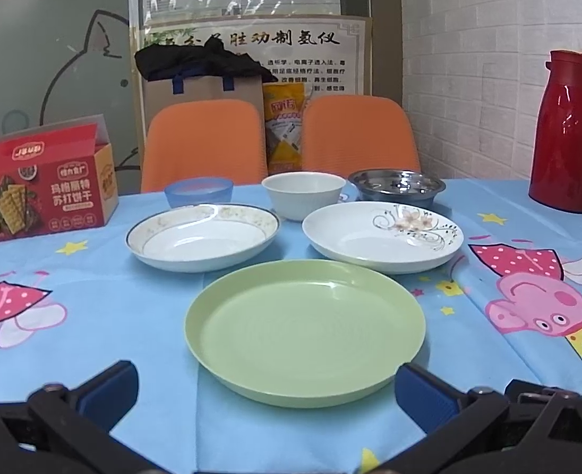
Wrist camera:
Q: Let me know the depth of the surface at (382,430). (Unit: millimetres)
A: Approximately 206 mm
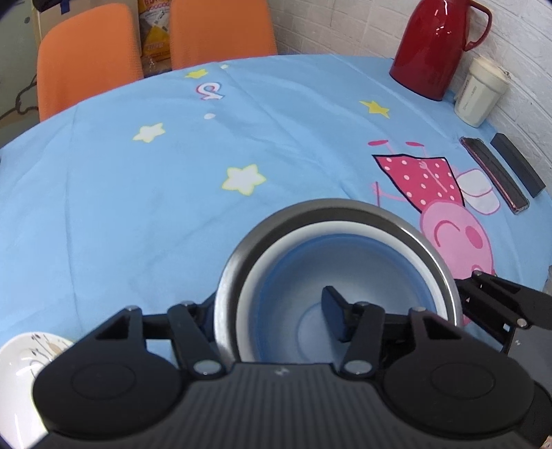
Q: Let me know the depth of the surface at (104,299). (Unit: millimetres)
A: Approximately 145 mm
